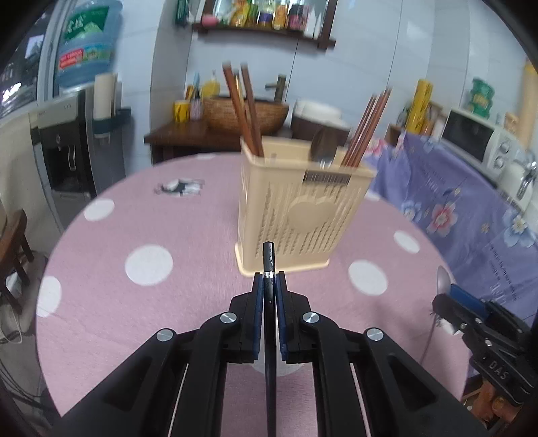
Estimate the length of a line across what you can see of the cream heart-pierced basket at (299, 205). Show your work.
True span ≈ 16.9 cm
Edges: (301, 270), (309, 141)
Span in pixels = √((309 - 301)² + (270 - 141)²) = 129 px
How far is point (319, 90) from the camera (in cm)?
96.5
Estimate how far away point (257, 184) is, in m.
0.174
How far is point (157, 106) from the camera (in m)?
0.707
